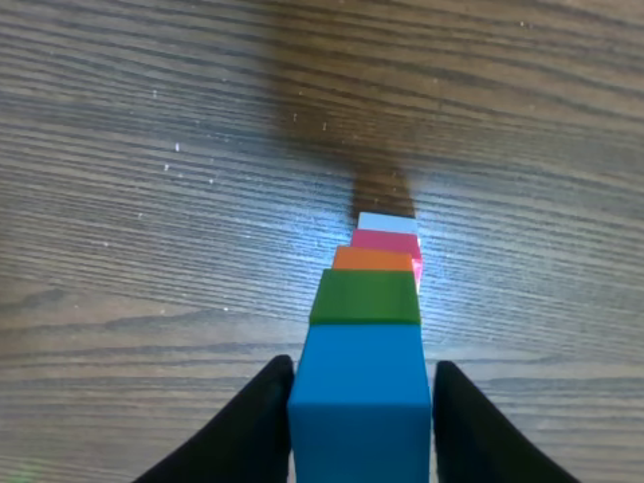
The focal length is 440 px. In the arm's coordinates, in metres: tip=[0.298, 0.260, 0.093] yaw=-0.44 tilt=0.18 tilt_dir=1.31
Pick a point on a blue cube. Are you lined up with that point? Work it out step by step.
Blue cube: at (360, 416)
Where the gripper would land: (362, 380)
Error right in the picture ≈ 0.000 m
Error up in the picture ≈ 0.002 m
Picture right, in the arm's axes = (cos(yaw), sin(yaw)) = (cos(-0.44), sin(-0.44)) = (0.905, -0.426)
Picture up, in the arm's axes = (-sin(yaw), cos(yaw)) = (0.426, 0.905)
Move = error right × picture right + error up × picture up = 0.000 × (0.905, -0.426) + 0.002 × (0.426, 0.905) = (0.001, 0.002) m
Goal = tip + move = (0.298, 0.260) + (0.001, 0.002) = (0.299, 0.262) m
Length of the move = √(0.001² + 0.002²) = 0.002 m
Lined up (within 0.02 m)? 0.002 < 0.02, so yes
